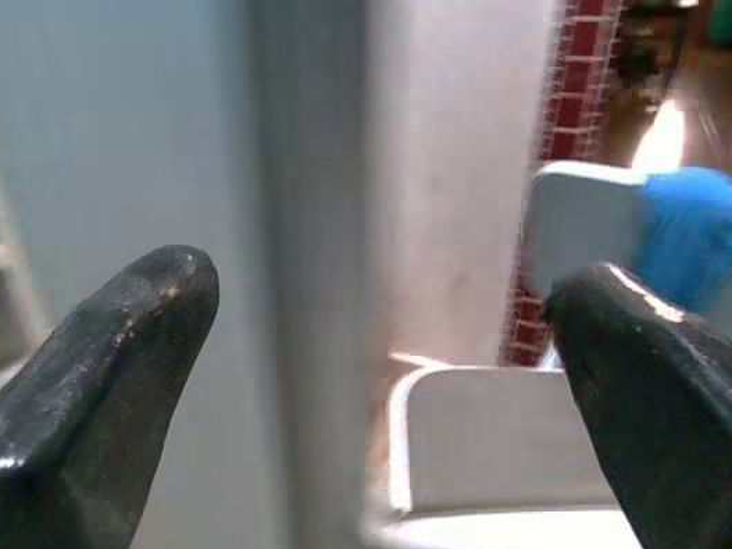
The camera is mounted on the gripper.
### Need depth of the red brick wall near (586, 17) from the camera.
766 mm

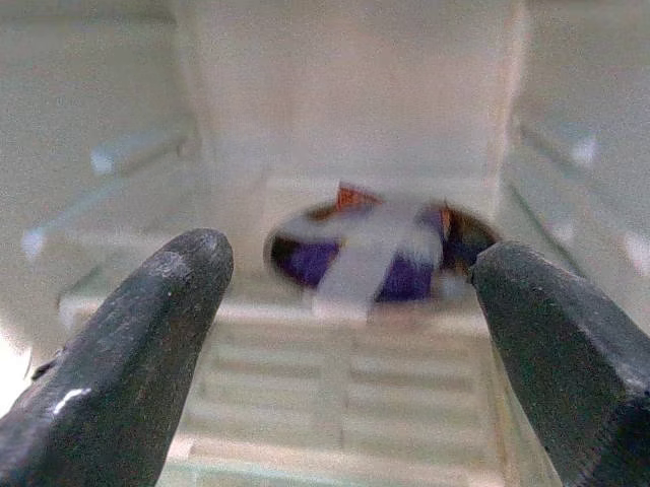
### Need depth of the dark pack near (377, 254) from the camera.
251 mm

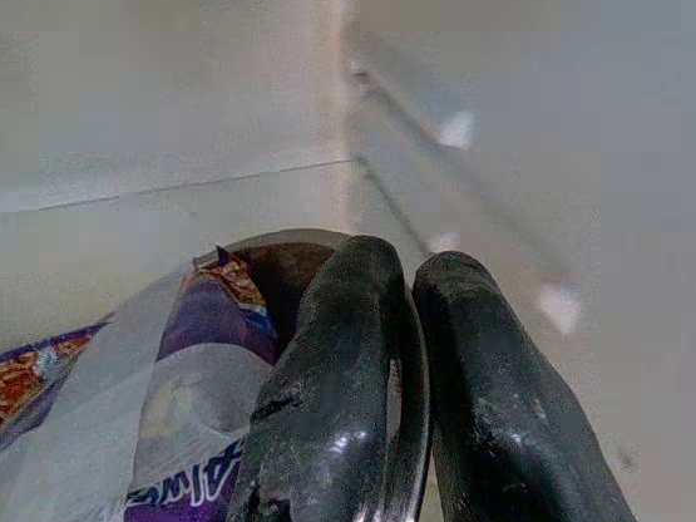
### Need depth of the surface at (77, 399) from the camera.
135 mm

